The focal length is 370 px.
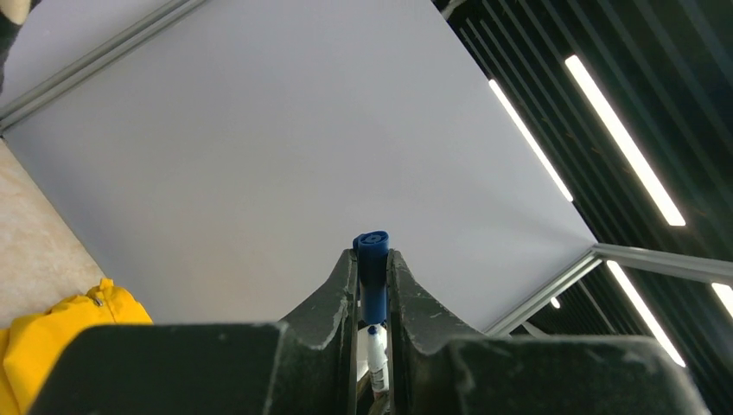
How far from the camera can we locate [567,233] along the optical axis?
2.983ft

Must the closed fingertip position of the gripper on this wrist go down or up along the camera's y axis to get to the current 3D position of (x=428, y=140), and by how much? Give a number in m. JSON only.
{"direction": "up", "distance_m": 0.177}

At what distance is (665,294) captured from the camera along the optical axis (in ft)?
9.861

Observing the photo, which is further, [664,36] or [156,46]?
[664,36]

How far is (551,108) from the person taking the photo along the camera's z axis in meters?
2.573

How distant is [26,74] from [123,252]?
0.401m

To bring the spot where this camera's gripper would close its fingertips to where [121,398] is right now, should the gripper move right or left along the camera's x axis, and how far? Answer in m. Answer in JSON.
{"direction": "left", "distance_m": 0.021}

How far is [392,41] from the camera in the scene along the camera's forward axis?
87.0 cm

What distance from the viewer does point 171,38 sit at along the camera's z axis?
830 millimetres

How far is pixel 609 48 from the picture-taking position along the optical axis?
75.77 inches

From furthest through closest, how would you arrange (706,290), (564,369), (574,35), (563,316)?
1. (563,316)
2. (706,290)
3. (574,35)
4. (564,369)

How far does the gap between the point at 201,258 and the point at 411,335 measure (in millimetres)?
866

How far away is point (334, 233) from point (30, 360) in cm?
54.3

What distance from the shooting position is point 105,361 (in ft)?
0.106

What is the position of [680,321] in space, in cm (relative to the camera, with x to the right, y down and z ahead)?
(252.5, 93.0, 302.1)

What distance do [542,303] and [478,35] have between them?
2.449 meters

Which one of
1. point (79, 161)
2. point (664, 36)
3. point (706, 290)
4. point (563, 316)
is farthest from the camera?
point (563, 316)

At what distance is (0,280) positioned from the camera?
0.546 meters

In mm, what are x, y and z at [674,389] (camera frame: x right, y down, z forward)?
(26, 15, 31)

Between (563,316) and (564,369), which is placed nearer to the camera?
(564,369)

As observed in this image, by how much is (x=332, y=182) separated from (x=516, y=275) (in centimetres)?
49.4

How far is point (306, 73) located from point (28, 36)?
0.509 m

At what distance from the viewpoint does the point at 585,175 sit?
8.941 ft

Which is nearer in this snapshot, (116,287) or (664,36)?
(116,287)

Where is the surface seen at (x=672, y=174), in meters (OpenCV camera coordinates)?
(1.719, -0.192, 2.116)

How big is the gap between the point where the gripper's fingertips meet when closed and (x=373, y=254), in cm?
0.9

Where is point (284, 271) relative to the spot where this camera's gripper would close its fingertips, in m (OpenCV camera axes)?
(-0.201, 0.128, 0.704)
